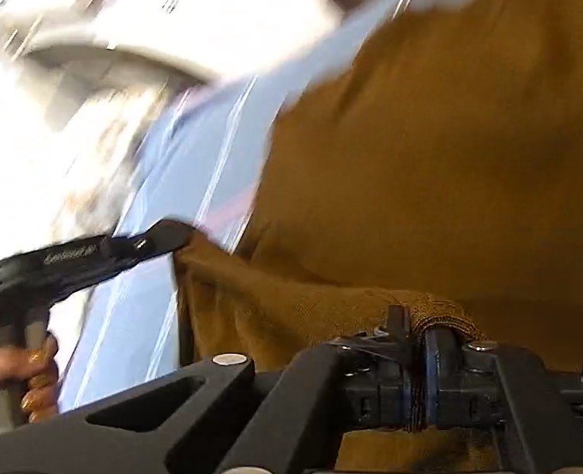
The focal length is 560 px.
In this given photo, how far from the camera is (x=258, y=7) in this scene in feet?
3.35

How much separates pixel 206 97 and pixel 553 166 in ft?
2.23

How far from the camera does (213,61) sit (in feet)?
3.10

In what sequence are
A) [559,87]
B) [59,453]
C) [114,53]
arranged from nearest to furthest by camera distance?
[59,453], [559,87], [114,53]

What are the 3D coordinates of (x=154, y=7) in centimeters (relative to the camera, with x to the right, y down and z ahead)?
(-27.0, -41.0, 96.2)

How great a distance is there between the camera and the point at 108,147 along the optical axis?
0.88 metres

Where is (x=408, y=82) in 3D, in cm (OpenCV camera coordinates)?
(7.5, -10.1, 35.3)

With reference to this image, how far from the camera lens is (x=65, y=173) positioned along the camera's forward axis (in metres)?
0.86

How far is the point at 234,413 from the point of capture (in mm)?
83

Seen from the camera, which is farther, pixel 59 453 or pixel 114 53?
pixel 114 53

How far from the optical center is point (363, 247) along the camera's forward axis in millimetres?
320

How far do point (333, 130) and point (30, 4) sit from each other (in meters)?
0.87

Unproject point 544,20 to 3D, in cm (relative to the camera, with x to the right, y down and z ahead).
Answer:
(13.5, -12.0, 26.9)

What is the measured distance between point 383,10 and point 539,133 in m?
0.28

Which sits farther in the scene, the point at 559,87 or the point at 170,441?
the point at 559,87

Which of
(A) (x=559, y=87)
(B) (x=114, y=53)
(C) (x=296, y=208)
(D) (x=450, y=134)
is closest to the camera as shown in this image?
(A) (x=559, y=87)

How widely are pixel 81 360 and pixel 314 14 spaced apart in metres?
0.78

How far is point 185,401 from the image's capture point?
0.08m

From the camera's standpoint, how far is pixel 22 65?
113.4cm

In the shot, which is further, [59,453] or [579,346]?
[579,346]

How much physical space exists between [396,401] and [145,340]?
0.55 metres

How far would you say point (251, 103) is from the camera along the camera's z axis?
644mm

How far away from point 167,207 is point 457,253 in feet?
1.78
